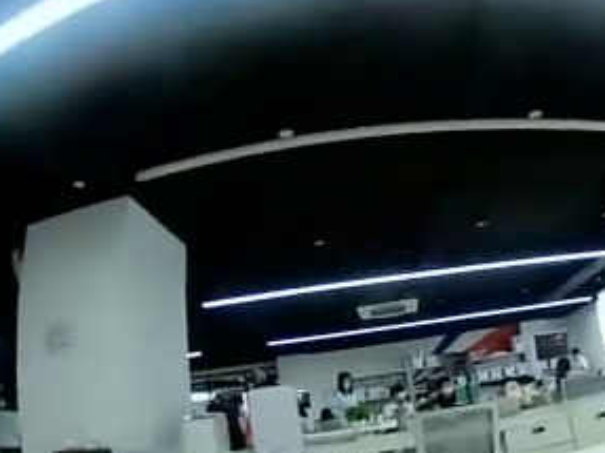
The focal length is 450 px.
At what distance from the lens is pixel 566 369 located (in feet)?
12.992

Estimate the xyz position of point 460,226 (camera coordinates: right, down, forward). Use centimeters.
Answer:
(155.5, -2.0, 422.7)

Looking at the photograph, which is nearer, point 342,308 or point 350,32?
point 350,32

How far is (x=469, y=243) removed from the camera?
14.865 ft

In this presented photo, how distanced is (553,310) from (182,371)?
4.101 metres

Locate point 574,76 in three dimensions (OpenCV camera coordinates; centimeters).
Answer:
(167.5, -108.4, 243.6)

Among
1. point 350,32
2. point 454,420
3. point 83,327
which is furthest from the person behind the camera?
point 83,327

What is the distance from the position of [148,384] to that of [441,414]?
208.9 centimetres

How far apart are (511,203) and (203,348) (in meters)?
4.006

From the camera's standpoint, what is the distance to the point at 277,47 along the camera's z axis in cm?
235.1

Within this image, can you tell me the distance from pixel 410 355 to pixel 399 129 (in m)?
2.895

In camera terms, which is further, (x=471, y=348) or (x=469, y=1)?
(x=471, y=348)

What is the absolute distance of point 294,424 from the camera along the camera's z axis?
237.3cm

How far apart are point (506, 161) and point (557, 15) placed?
1500mm

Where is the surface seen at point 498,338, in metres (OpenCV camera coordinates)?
(2.194, 1.244, 4.550)

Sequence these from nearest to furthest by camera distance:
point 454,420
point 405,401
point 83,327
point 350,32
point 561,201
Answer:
point 454,420 < point 350,32 < point 83,327 < point 561,201 < point 405,401

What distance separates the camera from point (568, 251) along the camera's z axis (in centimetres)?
455.5

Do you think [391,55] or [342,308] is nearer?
[391,55]

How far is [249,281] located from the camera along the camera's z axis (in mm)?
5010

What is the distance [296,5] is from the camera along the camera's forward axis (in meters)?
2.096

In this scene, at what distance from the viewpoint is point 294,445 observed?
231.7 cm

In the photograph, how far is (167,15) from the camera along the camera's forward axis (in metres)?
2.067

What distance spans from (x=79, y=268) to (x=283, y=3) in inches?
89.13
